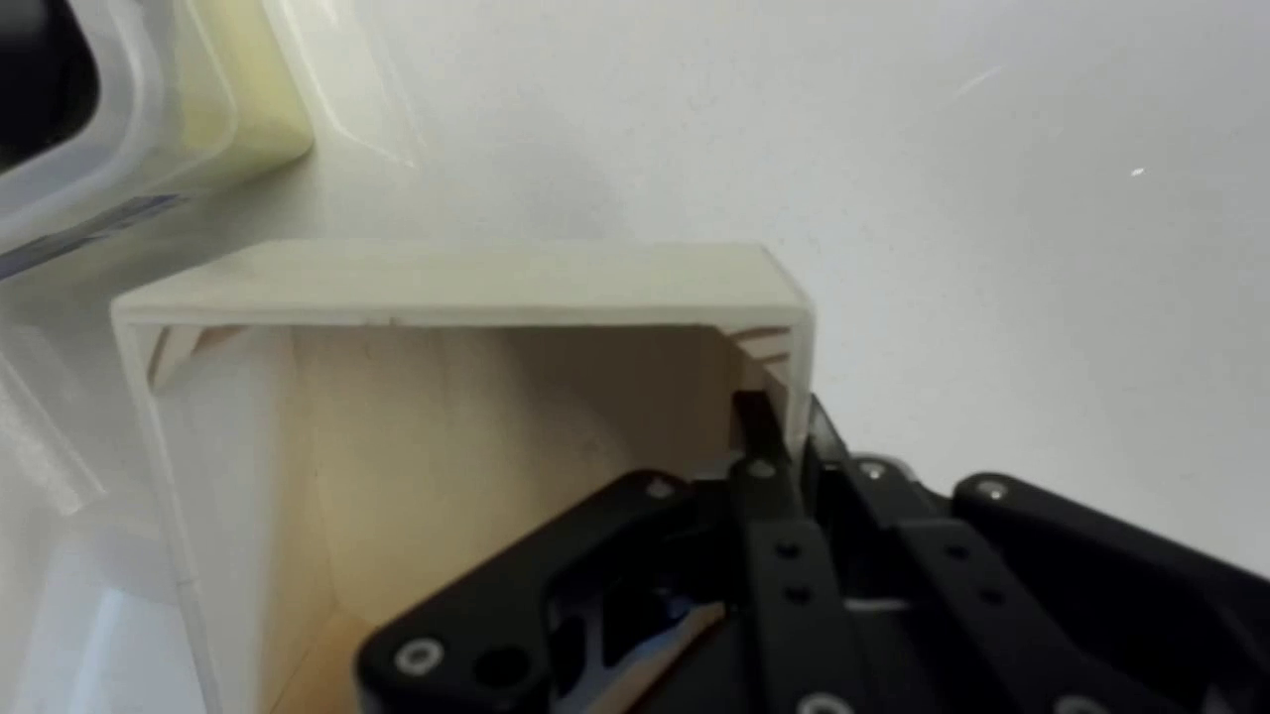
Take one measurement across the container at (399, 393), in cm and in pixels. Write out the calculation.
Actual span ≈ 13.9 cm
Edge pixels: (163, 512), (810, 358)
Apparent span = sqrt((810 - 163)^2 + (512 - 358)^2) = 665 px
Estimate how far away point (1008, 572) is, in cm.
9.4
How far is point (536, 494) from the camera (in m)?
0.222
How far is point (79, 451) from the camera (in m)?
0.243
